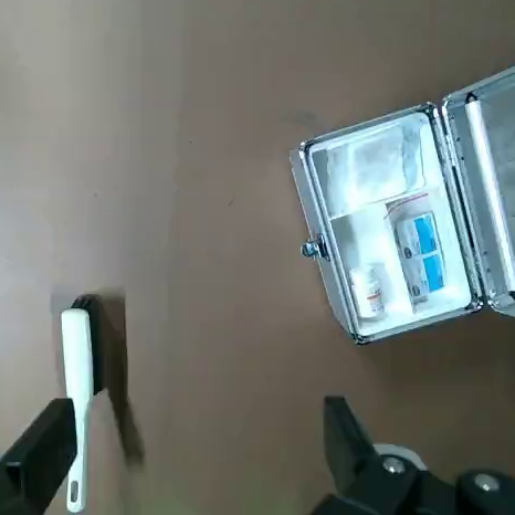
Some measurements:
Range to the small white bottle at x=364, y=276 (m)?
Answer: 0.506 m, roughly.
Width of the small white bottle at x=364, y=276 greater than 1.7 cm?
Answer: yes
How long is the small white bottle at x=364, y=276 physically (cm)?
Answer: Probably 6.1 cm.
